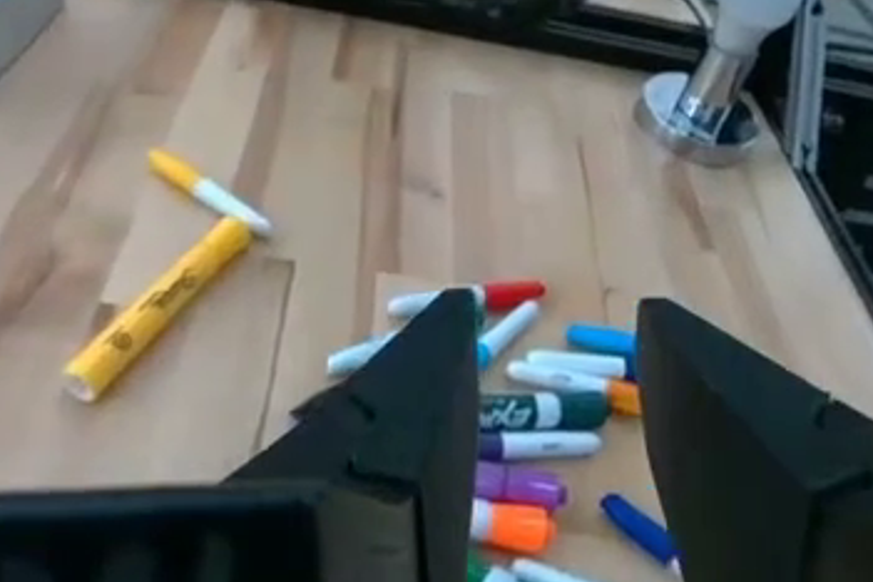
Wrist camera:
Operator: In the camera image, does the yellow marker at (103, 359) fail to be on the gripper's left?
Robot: no
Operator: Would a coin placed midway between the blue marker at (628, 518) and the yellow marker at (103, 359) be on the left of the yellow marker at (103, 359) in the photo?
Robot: no
